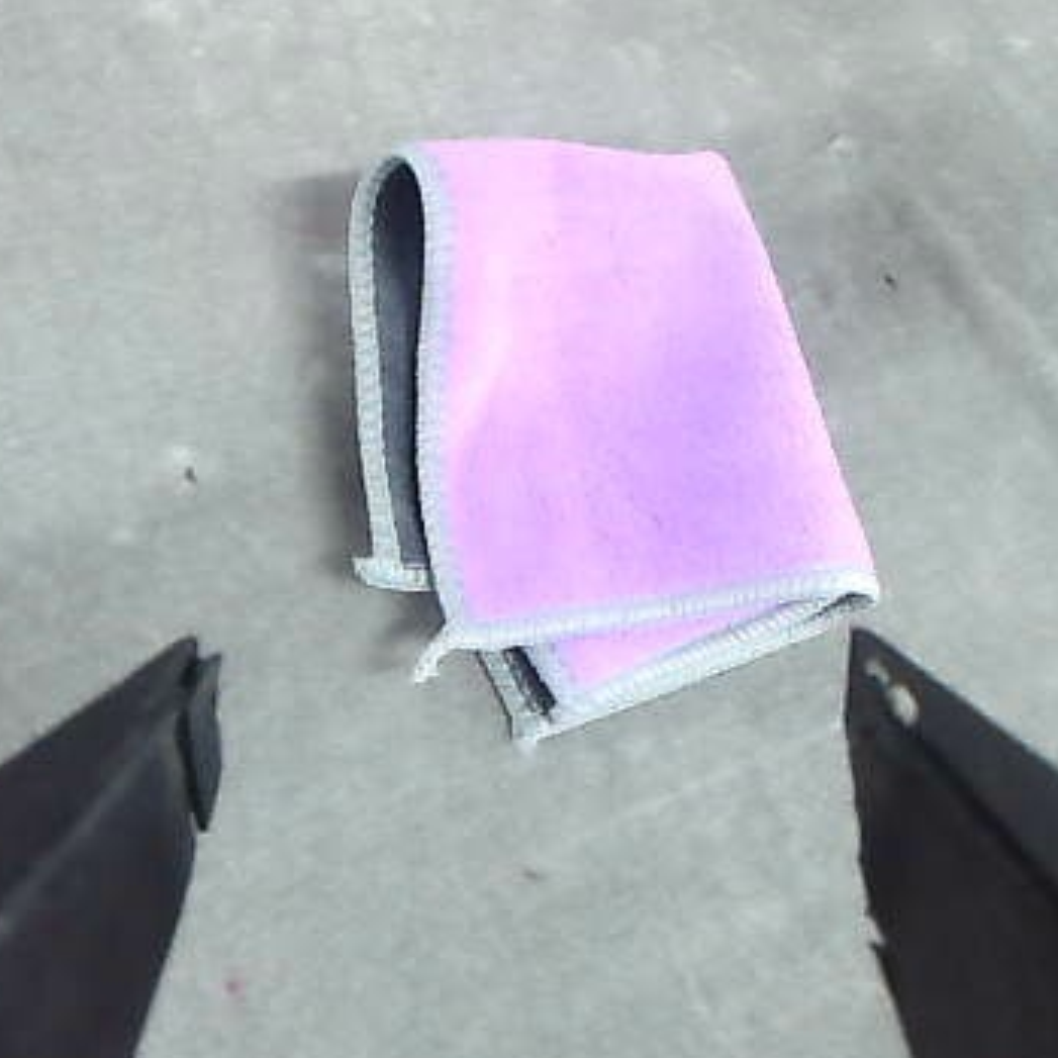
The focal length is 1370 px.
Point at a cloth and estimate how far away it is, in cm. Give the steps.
Pixel: (586, 419)
Endpoints: (466, 141), (659, 697)
Size in pixels = sqrt((659 - 466)^2 + (697 - 141)^2) = 589 px
Physical size: about 14.4 cm
Depth = focal length * physical size / size in pixels = 1370 * 14.4 / 589 = 33.5 cm
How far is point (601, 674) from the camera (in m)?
0.33
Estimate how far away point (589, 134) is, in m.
0.41
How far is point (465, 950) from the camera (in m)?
0.30
